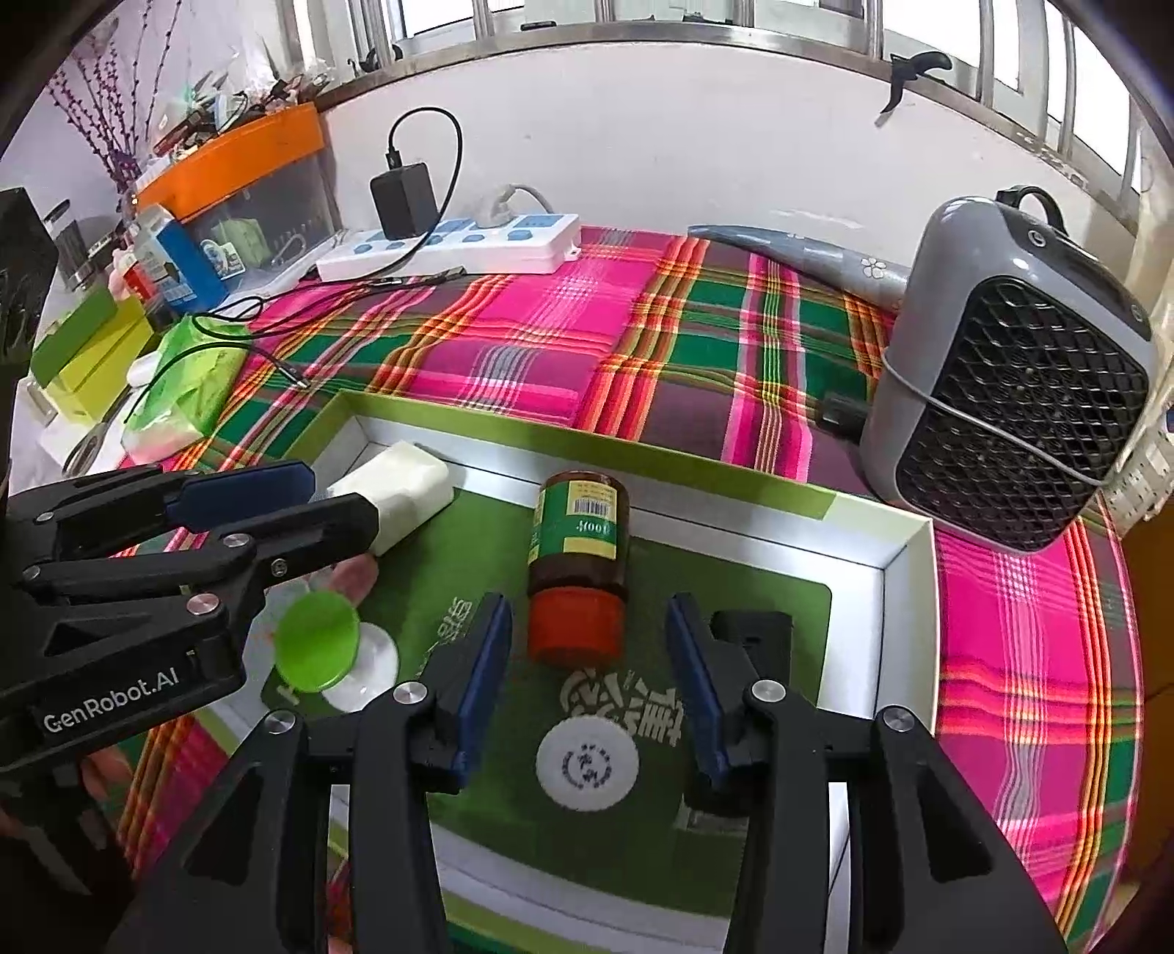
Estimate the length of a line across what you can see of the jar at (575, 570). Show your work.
Physical size ≈ 2.7 cm
Opposite edges: (529, 570), (625, 572)
Size in pixels = sqrt((625 - 529)^2 + (572 - 570)^2) = 96 px
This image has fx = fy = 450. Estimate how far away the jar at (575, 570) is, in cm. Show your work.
Depth = focal length * physical size / size in pixels = 450 * 2.7 / 96 = 12.7 cm
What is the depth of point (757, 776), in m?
0.06
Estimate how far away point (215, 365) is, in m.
0.24
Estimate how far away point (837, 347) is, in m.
0.23
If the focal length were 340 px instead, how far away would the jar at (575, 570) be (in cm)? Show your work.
Depth = focal length * physical size / size in pixels = 340 * 2.7 / 96 = 9.6 cm
